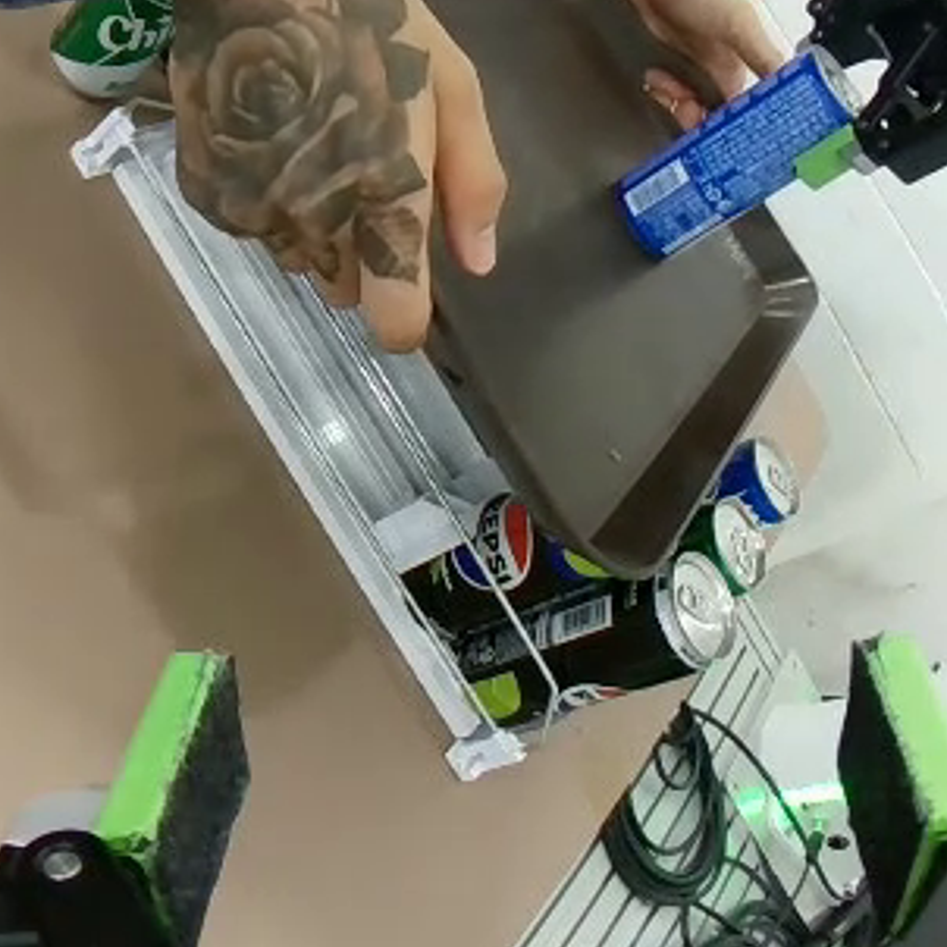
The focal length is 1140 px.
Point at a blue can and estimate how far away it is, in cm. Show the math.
Pixel: (735, 161)
Endpoints: (710, 113), (766, 197)
Size in pixels = √((766 - 710)² + (197 - 113)²) = 101 px
Actual size ≈ 5.0 cm
Distance = focal length × actual size / size in pixels = 1140 × 5.0 / 101 = 56.4 cm
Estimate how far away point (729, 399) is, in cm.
59.2
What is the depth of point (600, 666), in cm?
49.9
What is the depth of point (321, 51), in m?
0.36
